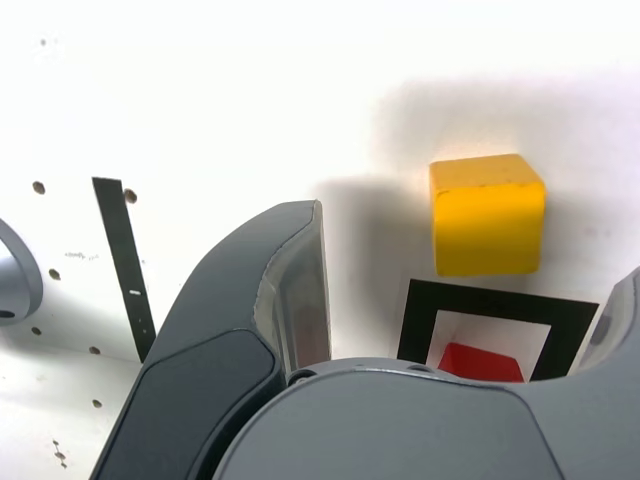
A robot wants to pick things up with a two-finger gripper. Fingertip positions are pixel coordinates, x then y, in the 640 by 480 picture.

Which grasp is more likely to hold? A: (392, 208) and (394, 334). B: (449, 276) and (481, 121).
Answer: B

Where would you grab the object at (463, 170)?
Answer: [[406, 212], [552, 197]]

